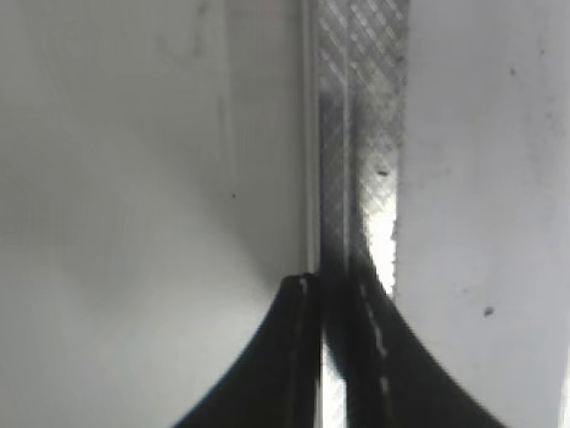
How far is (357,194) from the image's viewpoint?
11.3 cm

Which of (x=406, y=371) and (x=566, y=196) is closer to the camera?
(x=406, y=371)

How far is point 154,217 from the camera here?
11.5 centimetres

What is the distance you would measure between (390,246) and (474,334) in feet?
0.096

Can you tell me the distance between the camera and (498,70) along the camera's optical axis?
106 millimetres

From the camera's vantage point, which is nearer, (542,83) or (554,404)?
(542,83)

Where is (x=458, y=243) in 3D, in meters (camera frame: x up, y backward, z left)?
(-0.006, -0.120, -0.035)

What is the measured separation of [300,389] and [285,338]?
0.041ft

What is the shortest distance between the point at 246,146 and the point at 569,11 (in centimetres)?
6.3

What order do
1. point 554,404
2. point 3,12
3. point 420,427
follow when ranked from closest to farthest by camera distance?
point 420,427
point 3,12
point 554,404

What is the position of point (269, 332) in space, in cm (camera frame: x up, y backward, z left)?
(-1.9, -9.7, 0.2)

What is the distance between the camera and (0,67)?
10.1cm

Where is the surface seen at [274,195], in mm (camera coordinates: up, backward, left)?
(4, -116, 2)

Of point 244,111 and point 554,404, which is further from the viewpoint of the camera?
point 554,404

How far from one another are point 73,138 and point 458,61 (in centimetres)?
7.0

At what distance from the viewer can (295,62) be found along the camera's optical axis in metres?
0.105

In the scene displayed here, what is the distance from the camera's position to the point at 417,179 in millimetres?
114

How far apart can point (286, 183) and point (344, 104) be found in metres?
0.020

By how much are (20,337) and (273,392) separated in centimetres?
6.5

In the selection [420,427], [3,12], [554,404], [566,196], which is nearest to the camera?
[420,427]

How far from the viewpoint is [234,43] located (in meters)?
0.103

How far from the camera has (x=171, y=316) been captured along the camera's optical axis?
12.5 cm

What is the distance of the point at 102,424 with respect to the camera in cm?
13.4
